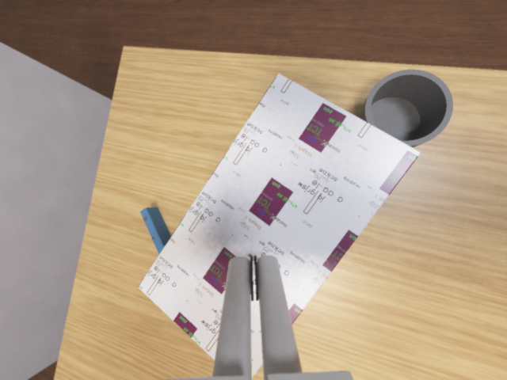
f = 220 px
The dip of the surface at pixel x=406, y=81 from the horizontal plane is 88°.
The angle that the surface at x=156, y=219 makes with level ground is 89°.
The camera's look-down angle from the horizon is 77°.
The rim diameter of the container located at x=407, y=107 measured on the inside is 5.0 centimeters.
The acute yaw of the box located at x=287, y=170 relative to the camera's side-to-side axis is 55°.
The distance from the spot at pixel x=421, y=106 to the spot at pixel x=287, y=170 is 13.5 centimeters.
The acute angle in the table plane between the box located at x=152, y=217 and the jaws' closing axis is 63°.
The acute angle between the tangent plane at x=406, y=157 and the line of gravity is 90°.
